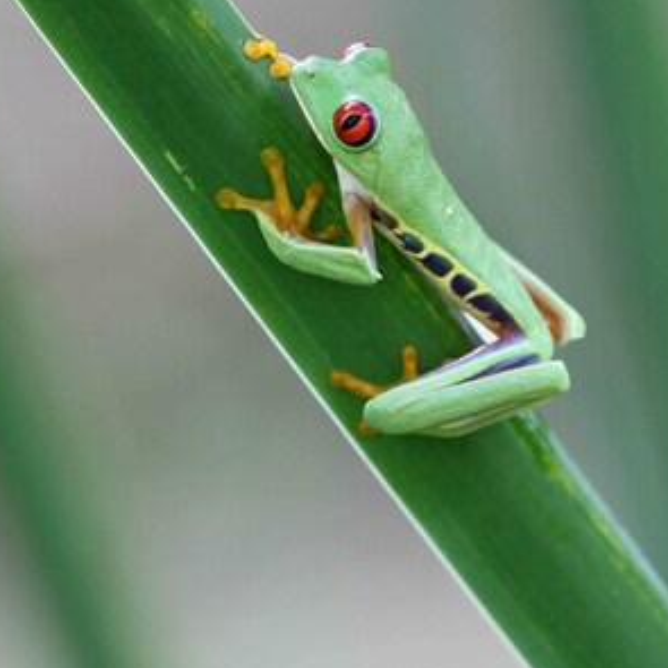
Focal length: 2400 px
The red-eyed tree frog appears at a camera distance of 265 millimeters.
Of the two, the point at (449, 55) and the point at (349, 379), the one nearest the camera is the point at (349, 379).
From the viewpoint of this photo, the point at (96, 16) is 202 millimeters away.
